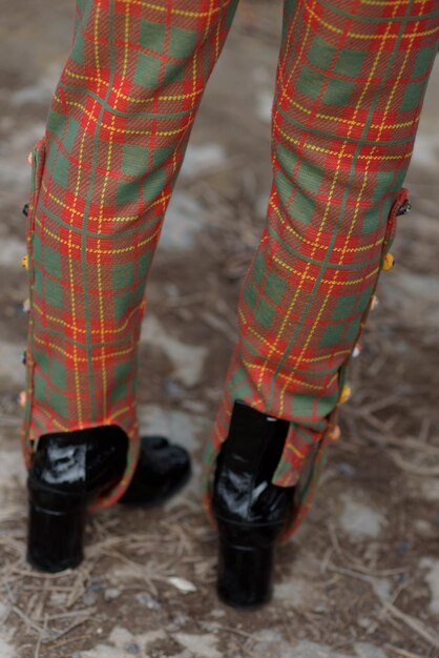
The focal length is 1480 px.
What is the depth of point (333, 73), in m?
1.21
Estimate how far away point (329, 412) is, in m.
1.43
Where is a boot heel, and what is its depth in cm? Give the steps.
Position in the image: (55, 530)
Opposite edges: (55, 492), (56, 571)
Apparent span = √((56 − 55)² + (571 − 492)²) = 79 px
Actual span ≈ 8.0 cm
Distance = focal length × actual span ÷ apparent span = 1480 × 8.0 ÷ 79 = 149.9 cm
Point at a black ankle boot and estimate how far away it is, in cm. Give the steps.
Position in the image: (250, 507)
Opposite edges: (244, 605), (254, 410)
Apparent span = √((254 − 244)² + (605 − 410)²) = 195 px
Actual span ≈ 19.4 cm
Distance = focal length × actual span ÷ apparent span = 1480 × 19.4 ÷ 195 = 147.2 cm
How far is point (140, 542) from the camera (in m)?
1.61
